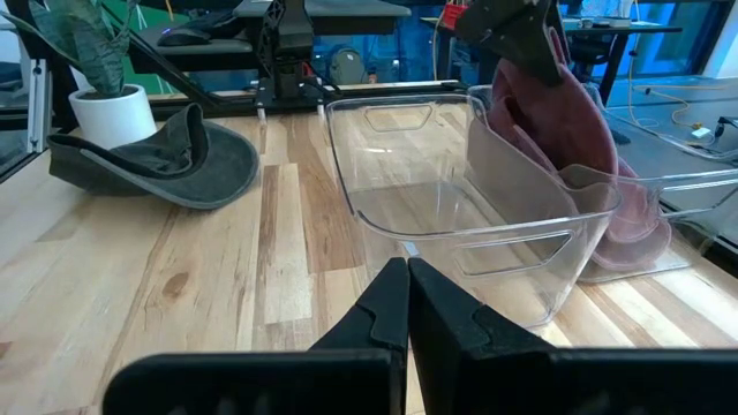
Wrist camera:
I want to know how far the spot at pixel 386,140 is from the camera. Use cm. Leave out the unit.
59.0

What is the Euclidean distance between the spot at pixel 270,236 and the spot at pixel 205,166, in cm? Leave out the unit.
16.7

What is the distance between the camera and the spot at pixel 663,80, in cm? Leave out the unit.
410.8

Which has more distance from the camera: the spot at pixel 537,69 or the spot at pixel 205,166?
spot at pixel 205,166

How far is the spot at pixel 231,50 from where the picture was taken, in cm? Leave out the unit.
96.9

How far does the spot at pixel 141,225 sit from the spot at pixel 663,80, in cm? Leave out the unit.
528.8

Camera distance of the spot at pixel 141,225, in cm? Leave out the unit.
38.6

